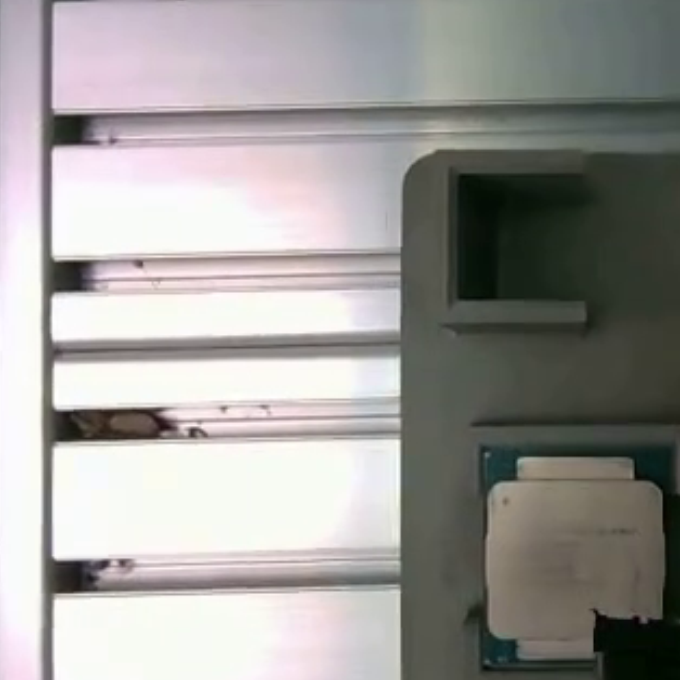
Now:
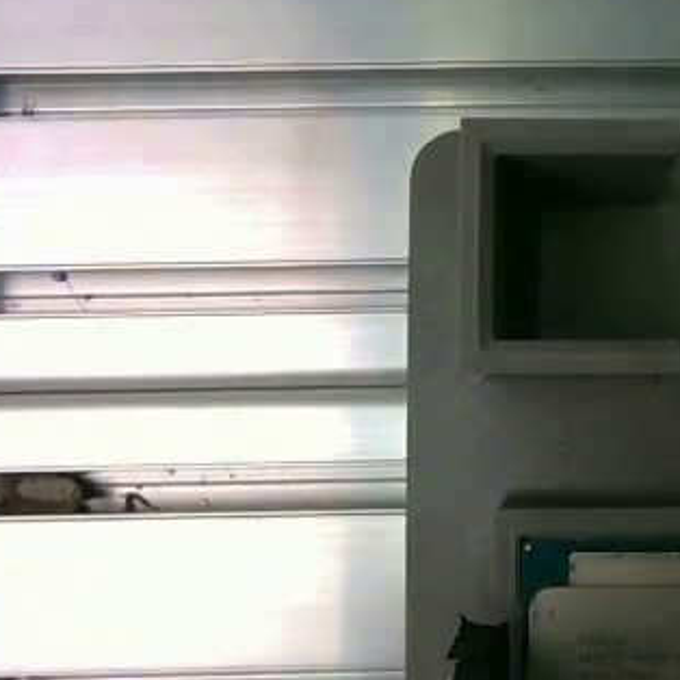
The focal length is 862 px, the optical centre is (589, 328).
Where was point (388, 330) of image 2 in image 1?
[386, 301]
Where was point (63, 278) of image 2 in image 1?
[141, 265]
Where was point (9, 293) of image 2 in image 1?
[100, 277]
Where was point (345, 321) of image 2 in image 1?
[354, 295]
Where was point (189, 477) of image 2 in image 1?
[236, 414]
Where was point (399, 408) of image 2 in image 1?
[394, 358]
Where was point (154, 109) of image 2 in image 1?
[210, 138]
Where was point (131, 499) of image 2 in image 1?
[192, 431]
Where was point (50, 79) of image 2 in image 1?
[131, 116]
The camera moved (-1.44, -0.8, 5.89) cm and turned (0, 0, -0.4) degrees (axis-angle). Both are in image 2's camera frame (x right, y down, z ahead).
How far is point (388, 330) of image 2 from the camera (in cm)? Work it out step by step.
Match in image 1: (386, 301)
Lens distortion: small
Without the rotation = (386, 301) rotated by (0, 0, 0.4) degrees = (386, 300)
Shift in y = 300 - 330 = -30 px
Pixels from centre = 300 - 328 = -28 px
Depth = (focal length × move down - pixels from centre × move ahead) / shift = (862 × (-0.8) - (-28) × 5.89) / (-30) = (-689.6 - (-164.92)) / (-30) = -524.68 / (-30) = 17.5 cm
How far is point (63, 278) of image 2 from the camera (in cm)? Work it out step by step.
Match in image 1: (141, 265)
Lens distortion: too large to triangulate
Estimated depth ≈ 17.1 cm
